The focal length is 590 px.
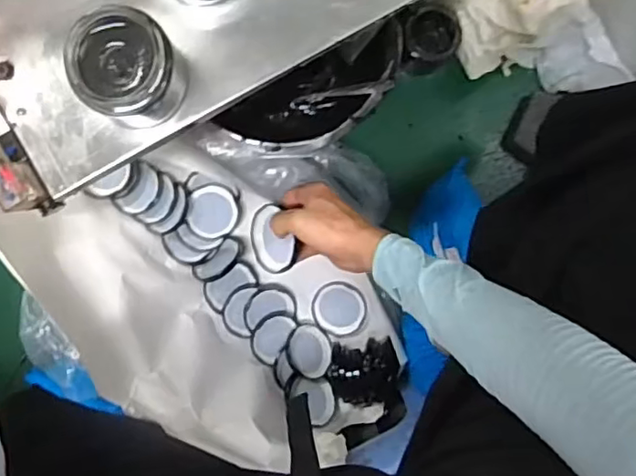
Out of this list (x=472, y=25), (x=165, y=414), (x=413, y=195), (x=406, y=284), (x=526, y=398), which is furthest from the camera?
(x=413, y=195)

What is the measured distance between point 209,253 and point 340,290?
165mm

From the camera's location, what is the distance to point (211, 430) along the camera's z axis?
58.3 cm

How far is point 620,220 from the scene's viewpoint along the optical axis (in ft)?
1.212

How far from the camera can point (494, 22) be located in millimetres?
656

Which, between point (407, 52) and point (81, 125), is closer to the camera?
point (81, 125)

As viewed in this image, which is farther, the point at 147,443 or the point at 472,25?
the point at 472,25

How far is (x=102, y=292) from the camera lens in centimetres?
62.8

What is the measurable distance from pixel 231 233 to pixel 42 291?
218 millimetres

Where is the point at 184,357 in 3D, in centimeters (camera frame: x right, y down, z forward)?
(-14.8, 13.2, 64.2)

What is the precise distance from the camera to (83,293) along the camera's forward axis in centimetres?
61.6

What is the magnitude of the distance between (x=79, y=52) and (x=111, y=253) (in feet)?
1.133

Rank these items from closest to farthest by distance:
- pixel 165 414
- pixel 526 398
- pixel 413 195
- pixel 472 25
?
pixel 526 398 → pixel 165 414 → pixel 472 25 → pixel 413 195

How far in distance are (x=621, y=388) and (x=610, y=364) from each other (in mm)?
19

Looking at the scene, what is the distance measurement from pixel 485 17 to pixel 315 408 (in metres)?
0.478

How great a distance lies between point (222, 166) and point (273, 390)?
270 mm

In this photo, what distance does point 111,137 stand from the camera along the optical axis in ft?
1.337

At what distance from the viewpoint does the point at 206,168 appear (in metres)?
0.676

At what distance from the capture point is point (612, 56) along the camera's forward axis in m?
0.679

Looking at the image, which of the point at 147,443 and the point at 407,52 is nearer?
the point at 147,443

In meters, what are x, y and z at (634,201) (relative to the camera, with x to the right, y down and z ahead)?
(0.188, -0.021, 0.366)

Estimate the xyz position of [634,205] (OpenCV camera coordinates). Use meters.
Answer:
(0.188, -0.019, 0.366)

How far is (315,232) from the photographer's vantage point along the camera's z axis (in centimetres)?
50.7
